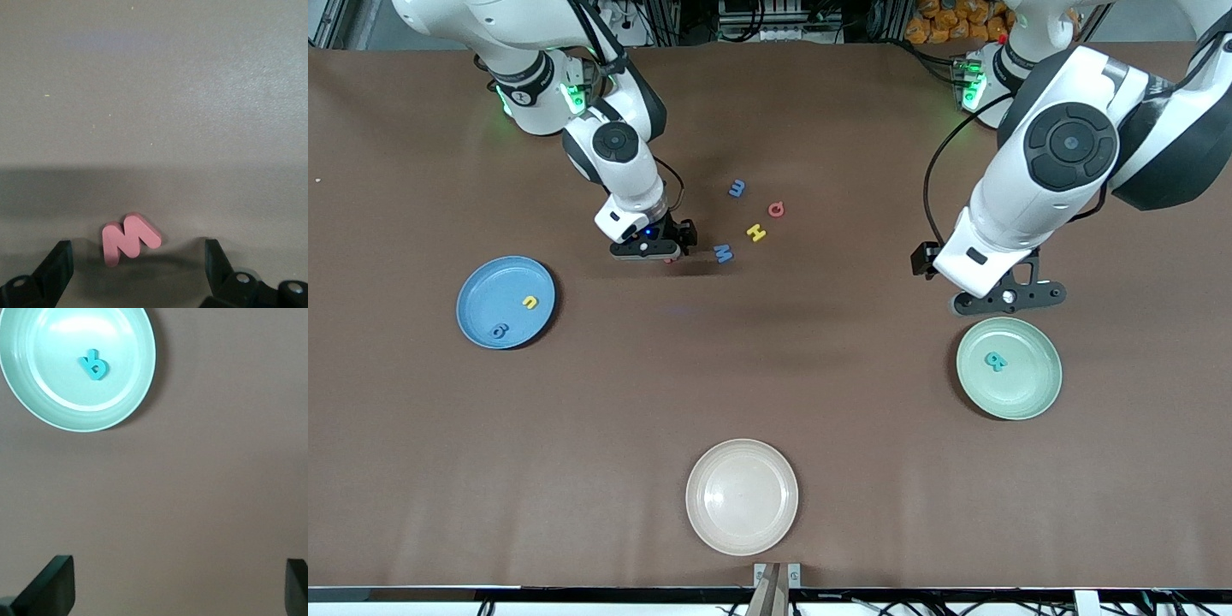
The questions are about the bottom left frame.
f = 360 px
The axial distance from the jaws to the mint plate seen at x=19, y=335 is 0.296 m.
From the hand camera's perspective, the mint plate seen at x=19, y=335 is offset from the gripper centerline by 0.167 m up.
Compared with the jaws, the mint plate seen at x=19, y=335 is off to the left.
